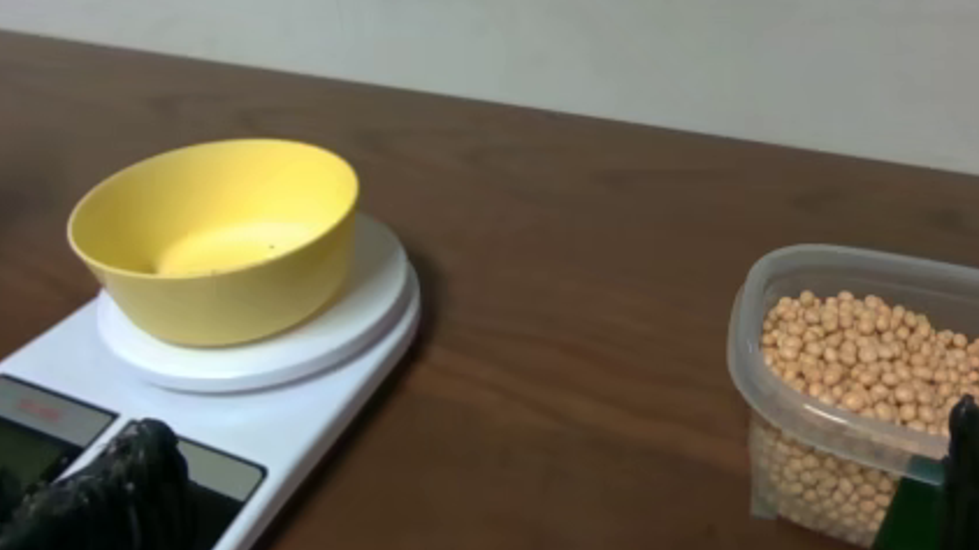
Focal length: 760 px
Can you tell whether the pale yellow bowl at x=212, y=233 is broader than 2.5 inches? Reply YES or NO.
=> YES
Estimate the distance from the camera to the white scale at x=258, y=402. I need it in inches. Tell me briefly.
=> I'd estimate 12.1 inches.
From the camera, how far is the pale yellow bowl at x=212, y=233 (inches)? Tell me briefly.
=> About 14.5 inches.
